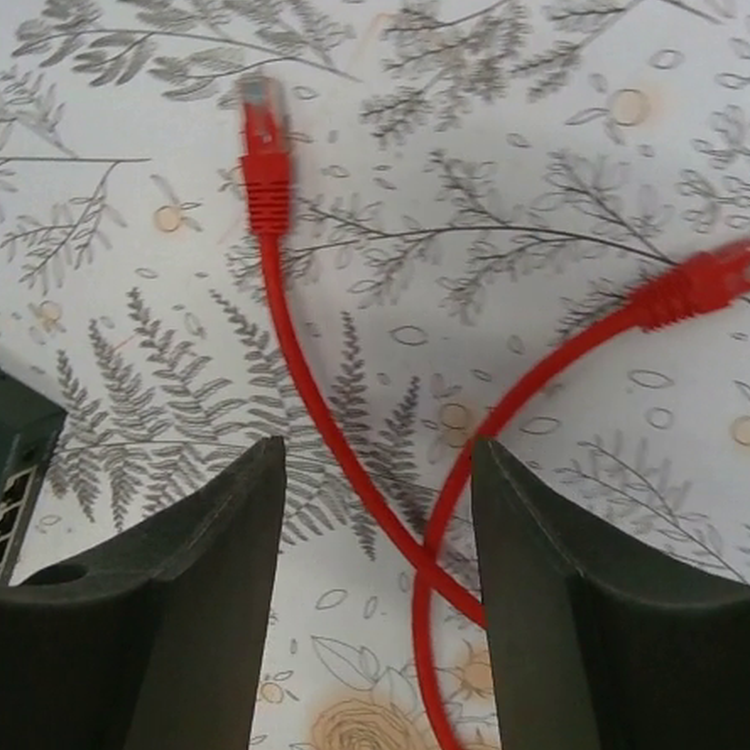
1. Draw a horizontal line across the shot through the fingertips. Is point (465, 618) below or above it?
below
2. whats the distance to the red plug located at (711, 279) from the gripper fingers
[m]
0.090 m
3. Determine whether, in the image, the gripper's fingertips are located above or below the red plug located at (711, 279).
below
